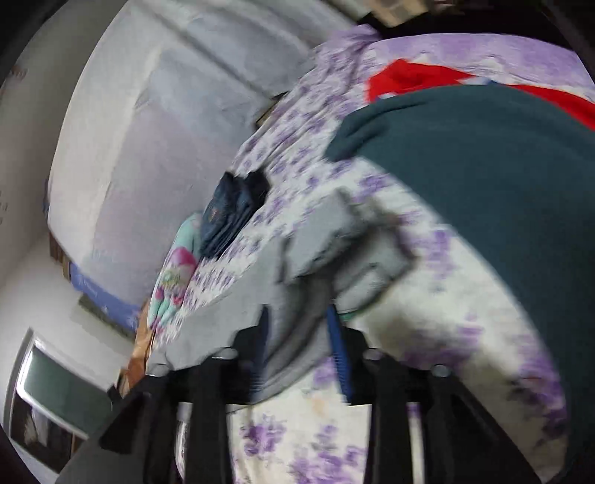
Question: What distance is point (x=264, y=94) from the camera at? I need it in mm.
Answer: The camera is separated from point (x=264, y=94) by 650 mm.

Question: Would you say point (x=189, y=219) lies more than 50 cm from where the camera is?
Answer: Yes.

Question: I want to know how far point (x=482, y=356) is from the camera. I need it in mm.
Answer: From the lens, point (x=482, y=356) is about 77 mm away.

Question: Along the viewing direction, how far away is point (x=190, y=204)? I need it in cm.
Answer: Point (x=190, y=204) sits 94.9 cm from the camera.

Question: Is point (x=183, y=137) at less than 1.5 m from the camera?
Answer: Yes.

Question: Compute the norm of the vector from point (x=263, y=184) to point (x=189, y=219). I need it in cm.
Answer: Taking depth into account, point (x=263, y=184) and point (x=189, y=219) are 53.3 cm apart.

